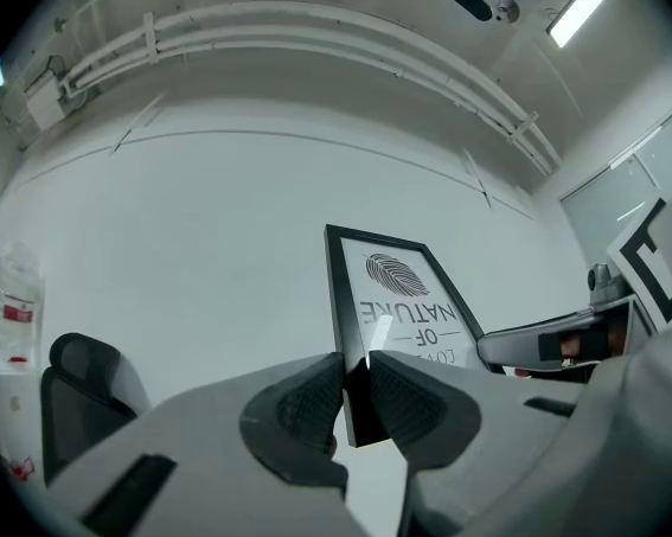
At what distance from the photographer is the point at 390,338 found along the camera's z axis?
132 millimetres

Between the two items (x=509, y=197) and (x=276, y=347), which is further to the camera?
(x=509, y=197)

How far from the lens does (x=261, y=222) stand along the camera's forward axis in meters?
0.585

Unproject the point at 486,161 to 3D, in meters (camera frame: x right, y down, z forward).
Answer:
(1.511, -1.096, 1.286)

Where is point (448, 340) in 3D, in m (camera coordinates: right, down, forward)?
(0.101, 0.067, 0.138)

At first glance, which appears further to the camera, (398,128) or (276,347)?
(398,128)

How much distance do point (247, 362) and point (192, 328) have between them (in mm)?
189

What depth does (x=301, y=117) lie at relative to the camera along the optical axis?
842mm

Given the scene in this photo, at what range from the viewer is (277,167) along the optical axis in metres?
0.676

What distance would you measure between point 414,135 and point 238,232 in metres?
1.327

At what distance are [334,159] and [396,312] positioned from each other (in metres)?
0.821

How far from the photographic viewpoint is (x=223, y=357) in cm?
43.6

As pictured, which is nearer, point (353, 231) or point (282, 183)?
point (353, 231)

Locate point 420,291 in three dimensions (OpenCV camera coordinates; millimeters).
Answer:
(84, 23, 167)

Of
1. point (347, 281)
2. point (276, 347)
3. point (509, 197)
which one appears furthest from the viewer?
point (509, 197)

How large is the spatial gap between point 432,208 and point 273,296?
813 millimetres

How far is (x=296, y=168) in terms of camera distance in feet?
2.268

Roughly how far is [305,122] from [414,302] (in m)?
1.100

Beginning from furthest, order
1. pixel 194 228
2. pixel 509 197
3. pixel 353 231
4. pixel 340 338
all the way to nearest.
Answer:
pixel 509 197 > pixel 194 228 > pixel 353 231 > pixel 340 338

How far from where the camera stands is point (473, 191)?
0.964 m

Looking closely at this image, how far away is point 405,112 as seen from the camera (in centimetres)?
120.4

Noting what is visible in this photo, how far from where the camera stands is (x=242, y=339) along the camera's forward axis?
463 mm

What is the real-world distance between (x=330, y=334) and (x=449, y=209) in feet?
2.849
